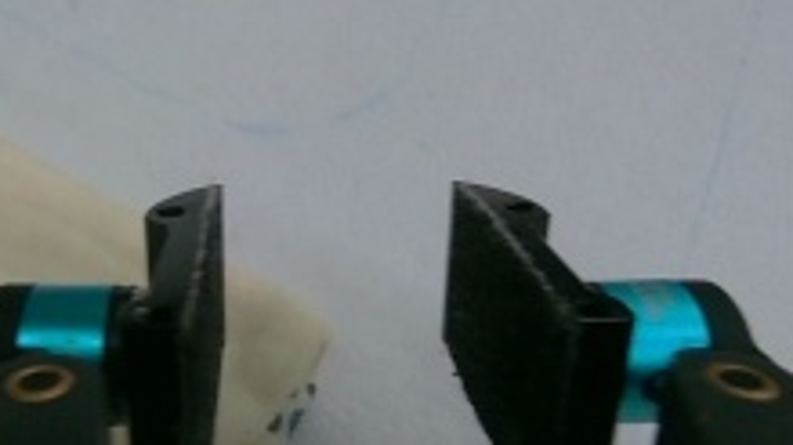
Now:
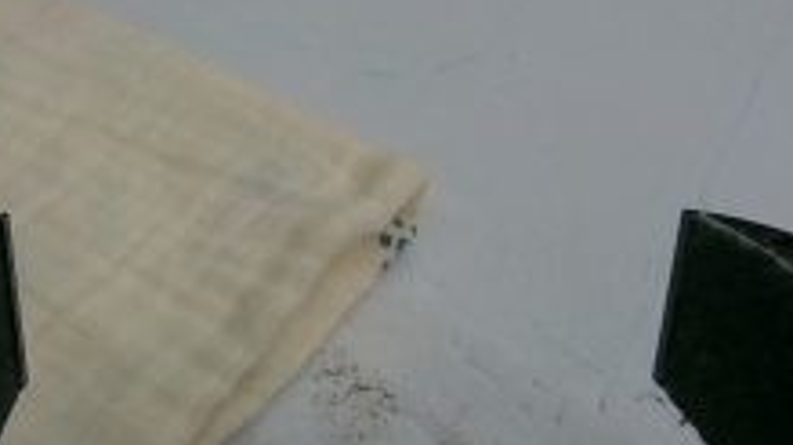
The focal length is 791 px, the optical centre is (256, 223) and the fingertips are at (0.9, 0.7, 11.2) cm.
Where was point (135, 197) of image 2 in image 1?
out of view
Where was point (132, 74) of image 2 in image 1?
out of view
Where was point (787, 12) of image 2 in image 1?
[753, 15]
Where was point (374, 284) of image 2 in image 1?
out of view
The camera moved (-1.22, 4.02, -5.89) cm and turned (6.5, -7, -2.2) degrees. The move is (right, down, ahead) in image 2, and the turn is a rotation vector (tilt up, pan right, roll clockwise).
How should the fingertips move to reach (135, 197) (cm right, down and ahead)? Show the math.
Match in image 1: out of view, so can't triangulate
Estimated depth ≈ 19.3 cm
Right of the camera = (x - centre x) * depth / focal length = (135 - 256) * 19.3 / 791 = -3.0 cm
Down from the camera = (y - centre y) * depth / focal length = (197 - 223) * 19.3 / 791 = -0.6 cm
Offset = (right, down, depth) - fingertips = (-3.0, -0.6, 19.3) - (0.9, 0.7, 11.2) = (-3.9, -1.3, 8.1) cm
Would the fingertips close on that exact spot? no
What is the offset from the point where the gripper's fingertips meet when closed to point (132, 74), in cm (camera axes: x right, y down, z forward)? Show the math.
Match in image 1: out of view, so can't triangulate
Estimated depth ≈ 22.3 cm
Right of the camera = (x - centre x) * depth / focal length = (132 - 256) * 22.3 / 791 = -3.5 cm
Down from the camera = (y - centre y) * depth / focal length = (74 - 223) * 22.3 / 791 = -4.2 cm
Offset = (right, down, depth) - fingertips = (-3.5, -4.2, 22.3) - (0.9, 0.7, 11.2) = (-4.4, -4.9, 11.1) cm
Would the fingertips close on that exact spot? no
